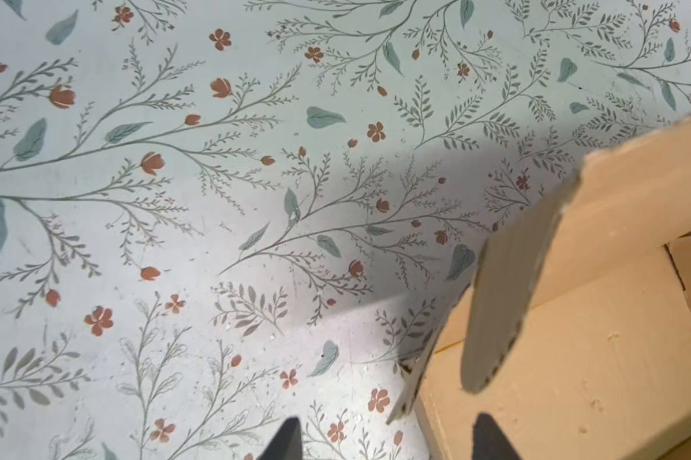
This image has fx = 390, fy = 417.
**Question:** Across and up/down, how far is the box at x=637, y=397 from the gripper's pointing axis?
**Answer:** 21.8 cm right, 19.1 cm down.

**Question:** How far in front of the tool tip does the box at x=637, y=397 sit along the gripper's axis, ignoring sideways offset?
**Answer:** Roughly 16.9 cm.

